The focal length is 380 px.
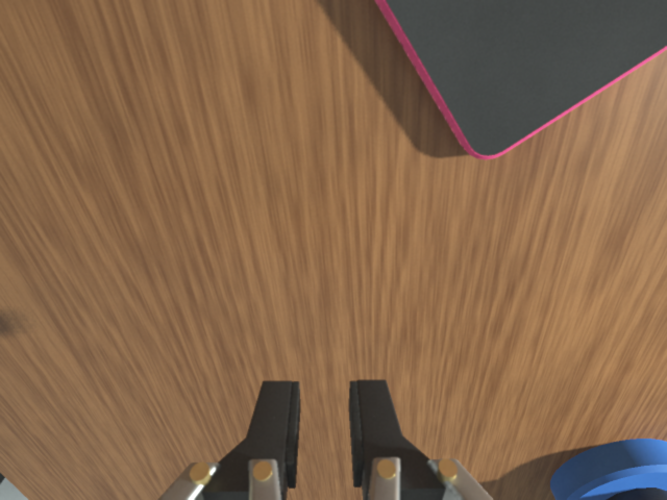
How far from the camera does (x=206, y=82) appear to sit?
5.17 inches

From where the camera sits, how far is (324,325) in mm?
193

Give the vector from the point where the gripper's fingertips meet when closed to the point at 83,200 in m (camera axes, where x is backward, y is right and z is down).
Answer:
(-0.032, -0.098, -0.066)

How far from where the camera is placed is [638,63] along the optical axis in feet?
0.402

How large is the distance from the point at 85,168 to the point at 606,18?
0.184 m

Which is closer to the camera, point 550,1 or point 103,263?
point 550,1

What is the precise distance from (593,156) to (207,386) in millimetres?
217

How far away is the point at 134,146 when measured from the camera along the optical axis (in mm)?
143

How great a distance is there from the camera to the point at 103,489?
277mm

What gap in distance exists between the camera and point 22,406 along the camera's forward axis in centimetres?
22.5

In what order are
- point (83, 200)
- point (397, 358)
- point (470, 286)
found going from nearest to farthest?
point (83, 200) < point (470, 286) < point (397, 358)

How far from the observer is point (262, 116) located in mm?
138

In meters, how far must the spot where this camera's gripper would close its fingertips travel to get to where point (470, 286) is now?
0.094

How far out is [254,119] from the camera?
0.138 metres

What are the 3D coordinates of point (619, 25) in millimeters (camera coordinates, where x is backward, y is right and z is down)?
(-117, 87, -68)

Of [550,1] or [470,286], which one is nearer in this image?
[550,1]

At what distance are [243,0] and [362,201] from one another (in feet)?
0.260

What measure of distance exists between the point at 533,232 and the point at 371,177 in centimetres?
7.6

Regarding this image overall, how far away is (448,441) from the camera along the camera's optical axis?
9.86 inches

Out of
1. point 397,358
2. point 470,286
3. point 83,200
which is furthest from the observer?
point 397,358

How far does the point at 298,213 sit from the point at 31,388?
190mm

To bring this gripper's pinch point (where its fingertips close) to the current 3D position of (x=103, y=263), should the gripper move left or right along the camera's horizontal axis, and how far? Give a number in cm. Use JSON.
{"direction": "left", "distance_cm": 10.0}

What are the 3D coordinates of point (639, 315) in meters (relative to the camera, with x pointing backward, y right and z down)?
(-0.193, 0.154, 0.033)

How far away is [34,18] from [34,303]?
12.6 centimetres

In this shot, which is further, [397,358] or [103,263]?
[397,358]

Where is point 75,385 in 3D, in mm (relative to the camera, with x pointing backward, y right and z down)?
(-216, -145, 76)
